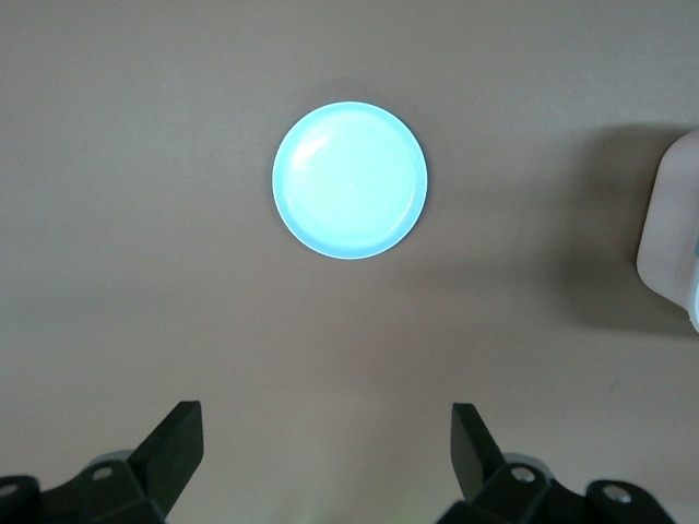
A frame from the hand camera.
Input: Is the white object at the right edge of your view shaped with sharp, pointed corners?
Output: No, the corners I can see on the white object are rounded.
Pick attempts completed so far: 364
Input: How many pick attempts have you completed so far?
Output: I have completed 364 pick attempts so far.
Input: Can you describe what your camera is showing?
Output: I see a round, light blue, plate-like object on a plain greyish surface, with part of a white rounded object at the right edge and two black gripper fingers at the bottom.
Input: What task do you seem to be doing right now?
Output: I can't tell for sure, but I may be about to pick something up, as my open gripper is over a nearly bare surface.
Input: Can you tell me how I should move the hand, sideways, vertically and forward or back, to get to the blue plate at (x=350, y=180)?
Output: 0 in right, 5 in up and 14 in forward
